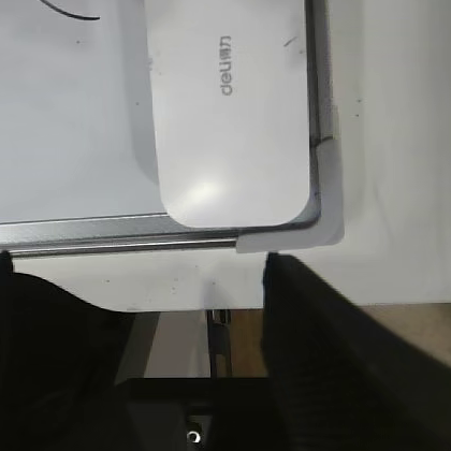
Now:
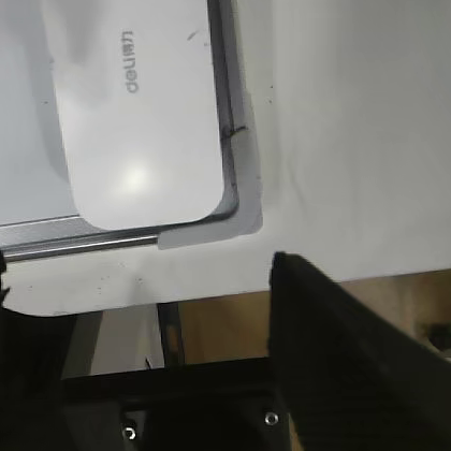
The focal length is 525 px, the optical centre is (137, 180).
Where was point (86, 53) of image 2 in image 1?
[184, 56]
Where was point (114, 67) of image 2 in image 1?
[209, 70]
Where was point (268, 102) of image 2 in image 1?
[357, 115]
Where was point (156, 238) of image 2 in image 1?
[234, 242]
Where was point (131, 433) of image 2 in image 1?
[195, 436]
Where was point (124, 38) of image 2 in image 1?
[221, 42]
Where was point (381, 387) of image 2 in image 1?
on the gripper
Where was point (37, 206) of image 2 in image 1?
[119, 202]
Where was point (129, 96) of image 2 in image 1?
[223, 98]
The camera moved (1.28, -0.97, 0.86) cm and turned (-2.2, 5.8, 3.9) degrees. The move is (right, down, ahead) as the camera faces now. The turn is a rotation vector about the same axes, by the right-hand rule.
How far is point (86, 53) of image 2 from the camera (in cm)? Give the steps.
In image 1: (184, 56)
Lens distortion: small
Corrected for the turn = (184, 56) rotated by (2.2, -5.8, -3.9) degrees = (122, 34)
Shift in x = 122 - 86 = 36 px
Pixels from centre = 122 - 137 = -15 px
Depth = (focal length · move right - pixels from centre · move ahead) / shift = (525 · 1.28 - (-15) · 0.86) / 36 = (672 - (-12.9)) / 36 = 684.9 / 36 = 19.0 cm
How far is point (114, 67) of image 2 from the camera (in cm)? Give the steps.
In image 1: (209, 70)
Lens distortion: small
Corrected for the turn = (209, 70) rotated by (2.2, -5.8, -3.9) degrees = (148, 47)
Shift in x = 148 - 114 = 34 px
Pixels from centre = 148 - 137 = 11 px
Depth = (focal length · move right - pixels from centre · move ahead) / shift = (525 · 1.28 - 11 · 0.86) / 34 = (672 - 9.46) / 34 = 662.54 / 34 = 19.5 cm
